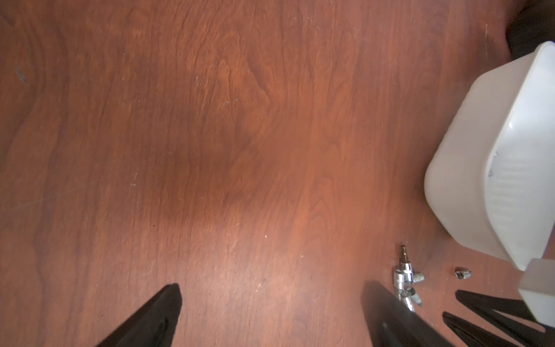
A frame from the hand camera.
Prompt: Question for the scene: gripper goes 4 centimeters ahead in its facing direction — is the white storage box @ (482, 218) still beyond it?
Response: yes

Prompt: need to line the fingers up with the white storage box @ (482, 218), which way, left or right? Reply in plain English.
Response: From the hand's current position, the white storage box @ (482, 218) is to the right.

